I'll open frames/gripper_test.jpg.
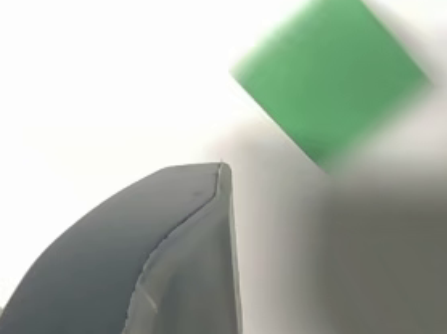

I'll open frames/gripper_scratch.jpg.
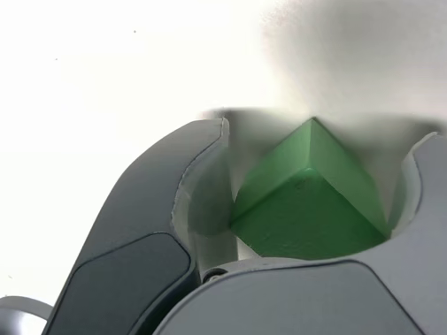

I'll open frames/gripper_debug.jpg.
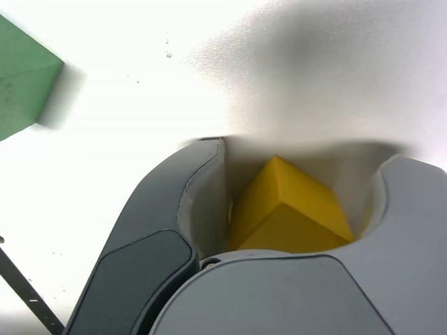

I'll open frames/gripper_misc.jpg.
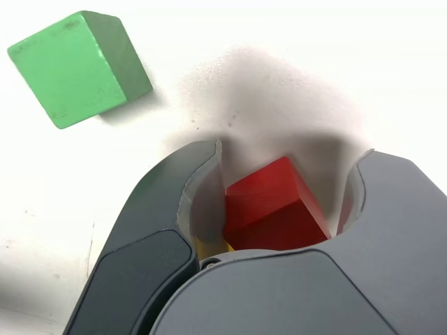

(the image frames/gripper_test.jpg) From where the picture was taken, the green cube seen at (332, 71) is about 18 centimetres away.
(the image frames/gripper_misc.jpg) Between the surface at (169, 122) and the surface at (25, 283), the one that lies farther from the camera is the surface at (25, 283).
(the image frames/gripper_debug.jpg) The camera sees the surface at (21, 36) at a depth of 12 centimetres.
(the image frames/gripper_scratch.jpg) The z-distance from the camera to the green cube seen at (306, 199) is 12 centimetres.
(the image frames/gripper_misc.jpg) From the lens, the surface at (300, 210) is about 12 centimetres away.
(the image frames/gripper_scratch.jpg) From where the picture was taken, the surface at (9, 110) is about 18 centimetres away.
